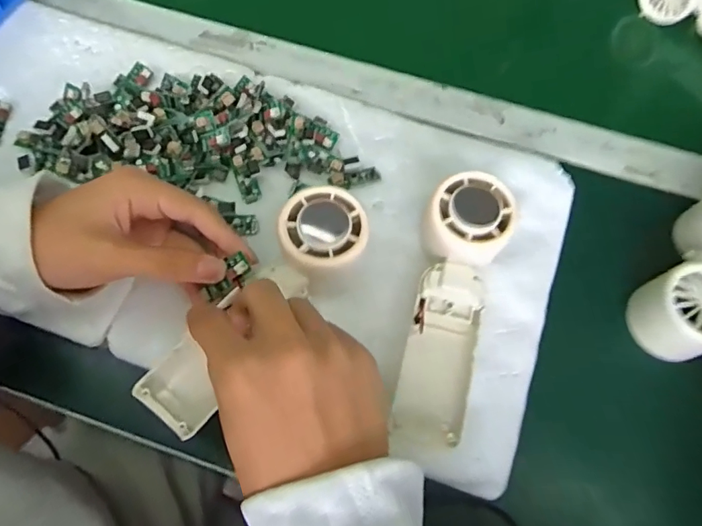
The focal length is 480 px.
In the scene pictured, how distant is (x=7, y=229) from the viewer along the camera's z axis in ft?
0.870

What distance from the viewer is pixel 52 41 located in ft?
1.366

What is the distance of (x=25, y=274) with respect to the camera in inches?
10.65

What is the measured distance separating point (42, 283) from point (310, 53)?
28.4cm

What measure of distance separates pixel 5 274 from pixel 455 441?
0.266 m

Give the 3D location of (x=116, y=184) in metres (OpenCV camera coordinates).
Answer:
(-0.138, -0.047, 0.288)

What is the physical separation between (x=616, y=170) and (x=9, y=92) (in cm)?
49.4

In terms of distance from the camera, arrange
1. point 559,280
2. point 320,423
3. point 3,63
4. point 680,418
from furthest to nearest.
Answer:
1. point 559,280
2. point 680,418
3. point 3,63
4. point 320,423

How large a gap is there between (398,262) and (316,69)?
0.655 ft

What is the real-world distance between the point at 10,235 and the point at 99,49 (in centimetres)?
22.4

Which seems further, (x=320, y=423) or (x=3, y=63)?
(x=3, y=63)

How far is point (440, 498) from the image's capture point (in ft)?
0.932

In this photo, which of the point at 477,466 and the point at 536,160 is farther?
the point at 536,160

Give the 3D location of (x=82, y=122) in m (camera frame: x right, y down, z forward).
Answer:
(-0.195, -0.102, 0.356)

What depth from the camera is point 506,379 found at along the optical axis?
12.01 inches

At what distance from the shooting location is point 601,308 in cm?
62.5

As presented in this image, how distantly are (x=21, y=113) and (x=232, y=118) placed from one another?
178 millimetres

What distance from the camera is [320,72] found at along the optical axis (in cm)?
41.9

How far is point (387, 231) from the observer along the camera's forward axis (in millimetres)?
348

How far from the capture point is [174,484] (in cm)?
42.5

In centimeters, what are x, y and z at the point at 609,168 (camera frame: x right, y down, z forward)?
(20.9, -7.6, 37.6)

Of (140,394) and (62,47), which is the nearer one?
(140,394)

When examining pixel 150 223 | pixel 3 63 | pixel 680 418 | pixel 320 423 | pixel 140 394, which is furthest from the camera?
pixel 680 418
